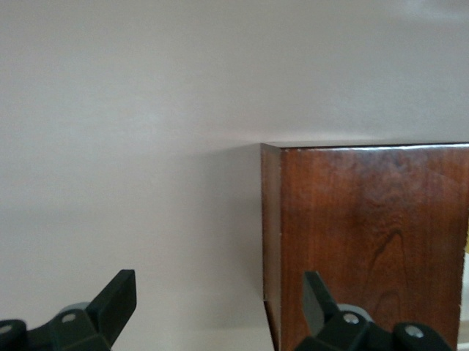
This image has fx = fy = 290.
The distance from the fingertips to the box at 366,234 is 283 millimetres.
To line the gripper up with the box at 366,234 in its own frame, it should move 183 millimetres to the right and 32 millimetres down.
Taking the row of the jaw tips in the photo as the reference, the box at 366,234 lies above it.
